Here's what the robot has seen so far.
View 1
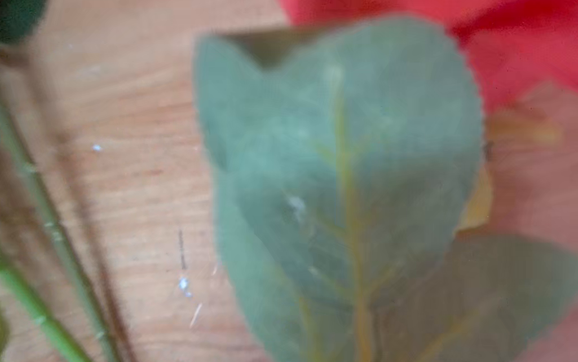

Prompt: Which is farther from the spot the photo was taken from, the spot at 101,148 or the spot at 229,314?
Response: spot at 101,148

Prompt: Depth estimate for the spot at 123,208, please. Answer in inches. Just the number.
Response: 5.4

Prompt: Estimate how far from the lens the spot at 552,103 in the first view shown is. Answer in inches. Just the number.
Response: 3.5

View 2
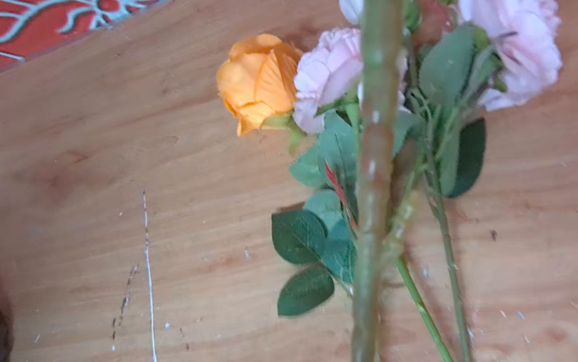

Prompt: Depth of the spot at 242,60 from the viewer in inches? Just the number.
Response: 11.1

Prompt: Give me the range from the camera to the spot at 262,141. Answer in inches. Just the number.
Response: 12.7

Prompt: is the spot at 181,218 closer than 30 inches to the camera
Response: Yes

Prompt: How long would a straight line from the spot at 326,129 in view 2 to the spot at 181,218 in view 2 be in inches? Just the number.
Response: 5.9

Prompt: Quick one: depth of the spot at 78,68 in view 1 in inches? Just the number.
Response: 5.8

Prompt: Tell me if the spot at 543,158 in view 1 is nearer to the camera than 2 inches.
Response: No

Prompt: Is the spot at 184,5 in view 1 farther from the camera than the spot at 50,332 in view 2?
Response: No

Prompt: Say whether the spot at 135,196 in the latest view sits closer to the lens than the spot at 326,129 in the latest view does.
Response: No

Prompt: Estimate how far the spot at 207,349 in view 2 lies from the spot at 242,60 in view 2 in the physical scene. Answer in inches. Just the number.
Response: 7.7

